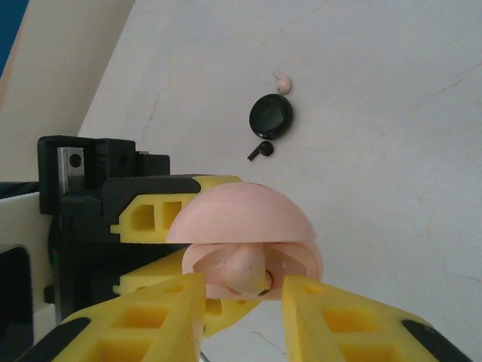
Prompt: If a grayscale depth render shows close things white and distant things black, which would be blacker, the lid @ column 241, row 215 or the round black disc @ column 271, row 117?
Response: The round black disc

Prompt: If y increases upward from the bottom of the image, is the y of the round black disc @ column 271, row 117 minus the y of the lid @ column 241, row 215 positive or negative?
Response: Positive

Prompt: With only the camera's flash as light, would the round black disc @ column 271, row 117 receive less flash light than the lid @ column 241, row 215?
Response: Yes

